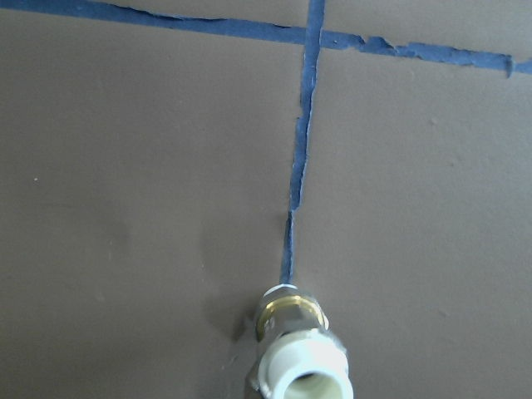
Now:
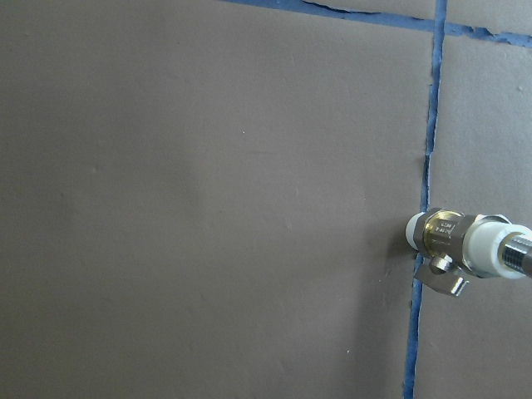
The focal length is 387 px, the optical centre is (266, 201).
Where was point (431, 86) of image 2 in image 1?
[298, 119]
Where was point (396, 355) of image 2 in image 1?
out of view
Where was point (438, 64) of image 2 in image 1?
[309, 89]
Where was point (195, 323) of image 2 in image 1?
out of view
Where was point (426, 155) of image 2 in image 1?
[289, 211]
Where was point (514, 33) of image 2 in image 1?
[428, 44]
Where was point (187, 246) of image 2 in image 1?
out of view
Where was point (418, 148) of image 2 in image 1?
[278, 201]
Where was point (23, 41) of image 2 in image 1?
out of view
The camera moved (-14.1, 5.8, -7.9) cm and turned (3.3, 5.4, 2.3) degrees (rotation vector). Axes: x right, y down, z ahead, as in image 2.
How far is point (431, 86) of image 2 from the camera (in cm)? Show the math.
In image 1: (298, 119)
Lens distortion: small
Corrected for the turn = (298, 119) rotated by (-3.3, -5.4, -2.3) degrees = (258, 142)
Disparity in x = 258 - 431 = -173 px
Pixels from centre = 258 - 266 = -8 px
Depth = (focal length * move right - pixels from centre * move ahead) / disparity = (387 * (-14.1) - (-8) * (-7.9)) / (-173) = (-5456.7 - 63.2) / (-173) = -5519.9 / (-173) = 31.9 cm
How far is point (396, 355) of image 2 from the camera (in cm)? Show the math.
In image 1: out of view, so can't triangulate
Depth by eye ≈ 32.6 cm
